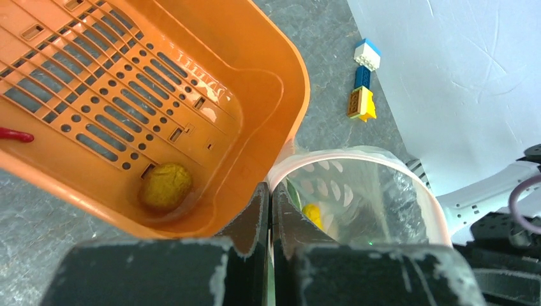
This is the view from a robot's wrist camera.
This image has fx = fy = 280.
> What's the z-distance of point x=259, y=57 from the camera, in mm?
It's about 371 millimetres away.
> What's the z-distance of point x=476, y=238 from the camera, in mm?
It's about 354 millimetres away.
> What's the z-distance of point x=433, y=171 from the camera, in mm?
It's about 770 millimetres away.
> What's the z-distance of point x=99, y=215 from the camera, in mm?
It's about 192 millimetres away.
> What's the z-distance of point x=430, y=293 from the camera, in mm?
It's about 30 millimetres away.
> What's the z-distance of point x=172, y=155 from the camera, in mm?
It's about 376 millimetres away.
